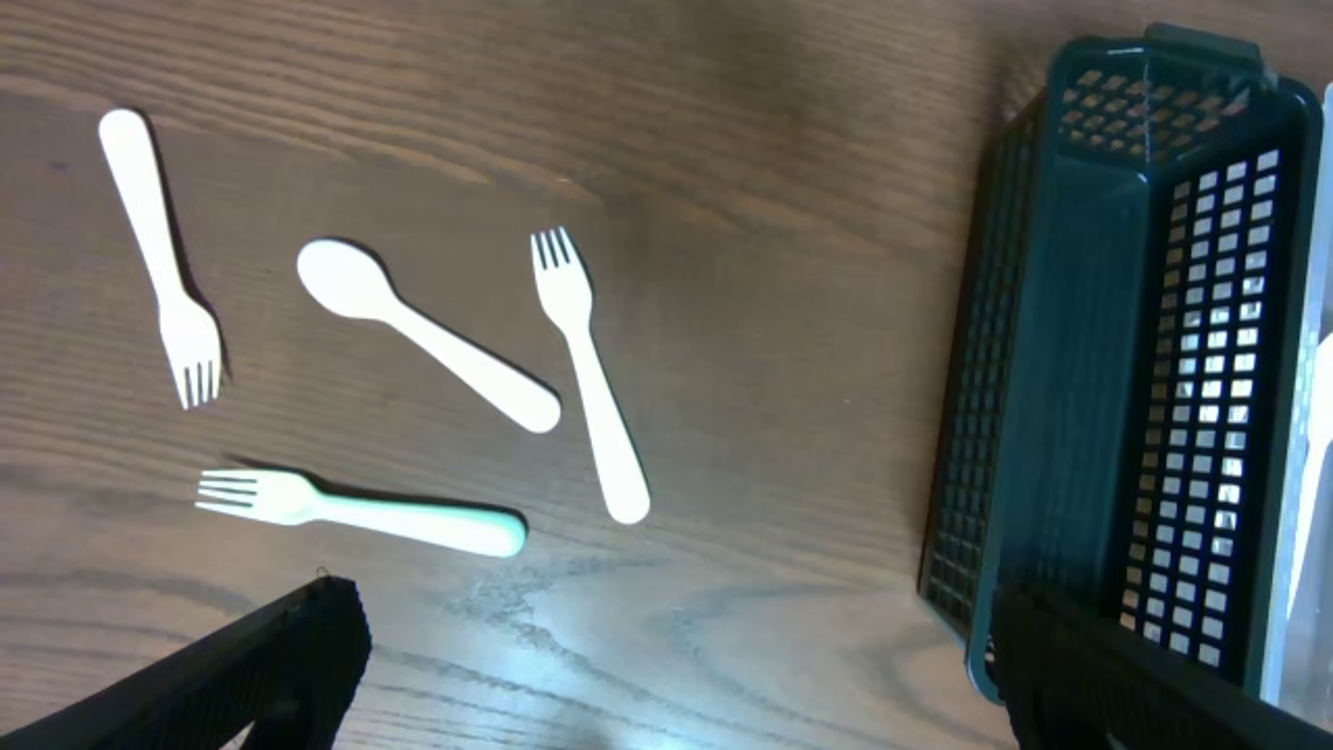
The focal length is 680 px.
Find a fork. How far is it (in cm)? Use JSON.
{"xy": [192, 340], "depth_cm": 34.5}
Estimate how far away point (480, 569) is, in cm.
35.0
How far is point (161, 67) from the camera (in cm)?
35.2
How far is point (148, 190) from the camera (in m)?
0.346
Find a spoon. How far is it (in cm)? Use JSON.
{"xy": [344, 278], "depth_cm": 35.1}
